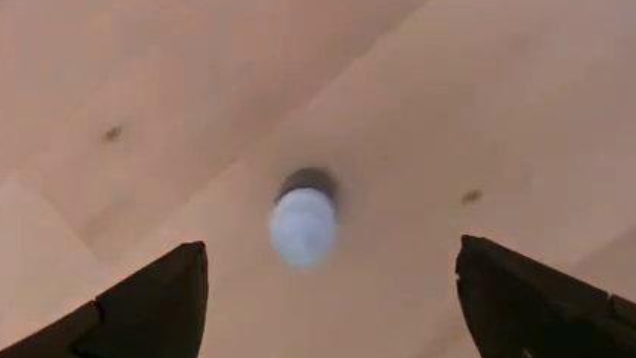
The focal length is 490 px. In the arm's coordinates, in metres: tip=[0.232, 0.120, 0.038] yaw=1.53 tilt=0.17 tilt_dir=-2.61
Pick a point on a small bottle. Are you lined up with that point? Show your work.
Small bottle: at (304, 212)
Where the gripper would land: (329, 210)
Offset right in the picture ≈ -0.007 m
Offset up in the picture ≈ 0.000 m
Picture right, in the arm's axes = (cos(yaw), sin(yaw)) = (cos(1.53), sin(1.53)) = (0.041, 0.999)
Picture up, in the arm's axes = (-sin(yaw), cos(yaw)) = (-0.999, 0.041)
Move = offset right · picture right + offset up · picture up = -0.007 · (0.041, 0.999) + 0.000 · (-0.999, 0.041) = (0.000, -0.007) m
New position = tip + move = (0.232, 0.120) + (0.000, -0.007) = (0.232, 0.113) m
Distance to move = √(0.000² + (-0.007)²) = 0.007 m
Lined up (within 0.02 m)? 0.007 < 0.02, so yes
